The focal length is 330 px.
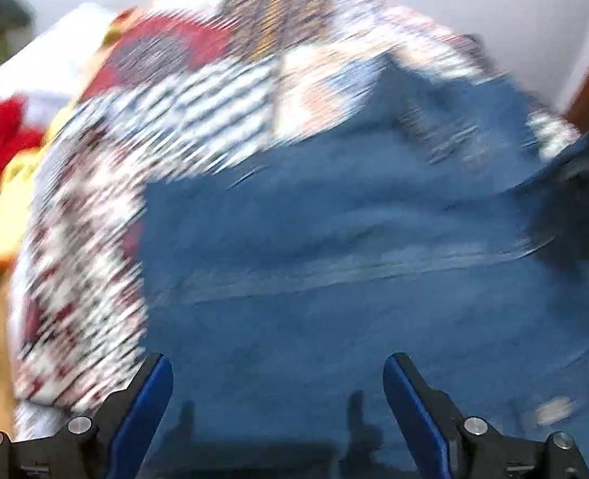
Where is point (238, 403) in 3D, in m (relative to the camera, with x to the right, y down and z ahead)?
(-0.029, 0.084, 0.156)

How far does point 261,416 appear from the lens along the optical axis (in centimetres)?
15.3

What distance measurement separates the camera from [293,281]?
193mm

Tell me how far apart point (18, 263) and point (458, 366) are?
284mm

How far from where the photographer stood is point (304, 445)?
0.145 metres

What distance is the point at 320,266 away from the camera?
0.649ft

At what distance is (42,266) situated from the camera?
17.0 cm

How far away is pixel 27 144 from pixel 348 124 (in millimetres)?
409

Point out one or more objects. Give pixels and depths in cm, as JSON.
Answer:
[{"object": "blue jeans", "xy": [359, 258], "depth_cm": 20.1}, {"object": "patchwork bedspread", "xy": [191, 101], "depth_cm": 29.1}]

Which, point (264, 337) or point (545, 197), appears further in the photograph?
point (545, 197)

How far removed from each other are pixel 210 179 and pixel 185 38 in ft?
0.988

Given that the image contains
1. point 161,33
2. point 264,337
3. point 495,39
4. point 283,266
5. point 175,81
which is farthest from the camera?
point 495,39

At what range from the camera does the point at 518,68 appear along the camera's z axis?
4.790 feet

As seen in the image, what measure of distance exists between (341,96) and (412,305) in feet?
0.705

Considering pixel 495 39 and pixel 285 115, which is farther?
pixel 495 39

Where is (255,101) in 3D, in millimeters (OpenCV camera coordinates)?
(-36, -135, 303)

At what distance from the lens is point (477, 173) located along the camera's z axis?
0.243 meters

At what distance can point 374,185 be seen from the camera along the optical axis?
0.232 metres
